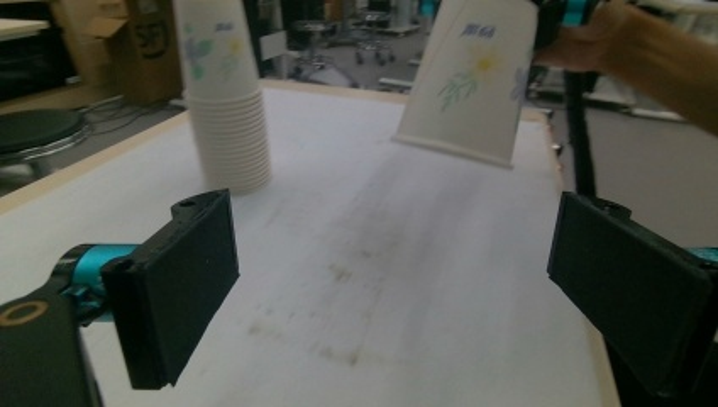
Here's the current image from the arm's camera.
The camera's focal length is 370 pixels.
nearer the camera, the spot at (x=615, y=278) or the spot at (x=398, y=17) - the spot at (x=615, y=278)
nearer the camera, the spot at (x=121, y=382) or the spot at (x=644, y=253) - the spot at (x=644, y=253)
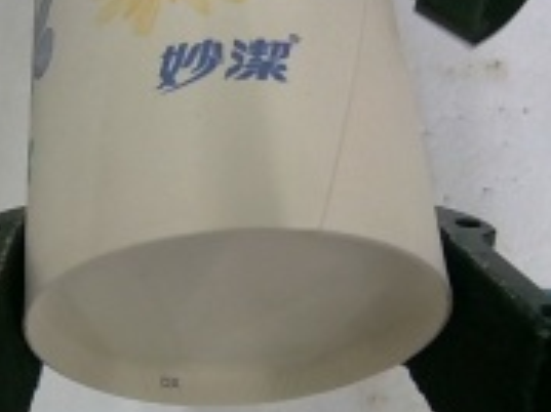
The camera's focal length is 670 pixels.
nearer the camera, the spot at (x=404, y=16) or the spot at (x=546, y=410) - the spot at (x=546, y=410)
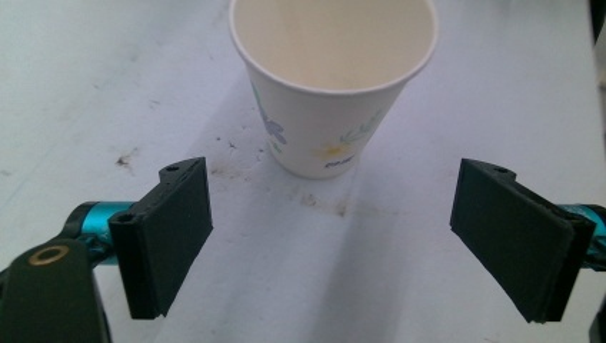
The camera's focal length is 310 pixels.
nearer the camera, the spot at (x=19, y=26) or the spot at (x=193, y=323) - the spot at (x=193, y=323)
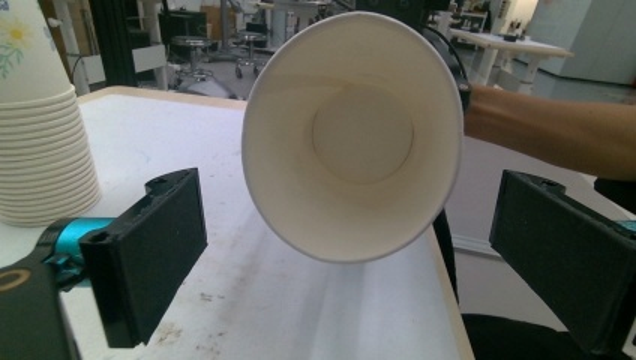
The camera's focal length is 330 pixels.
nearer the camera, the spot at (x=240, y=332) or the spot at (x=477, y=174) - the spot at (x=240, y=332)
